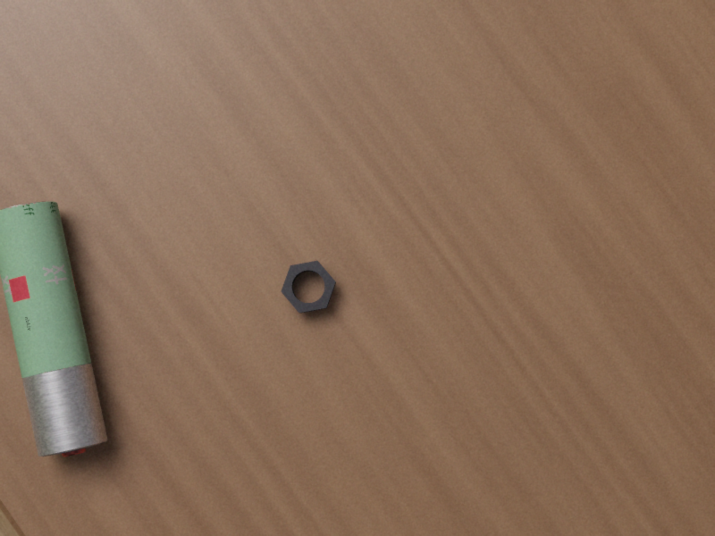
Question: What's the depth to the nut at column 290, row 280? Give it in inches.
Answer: 15.0

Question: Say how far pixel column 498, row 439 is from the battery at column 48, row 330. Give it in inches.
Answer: 4.8

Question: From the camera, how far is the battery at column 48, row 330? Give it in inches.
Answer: 14.6

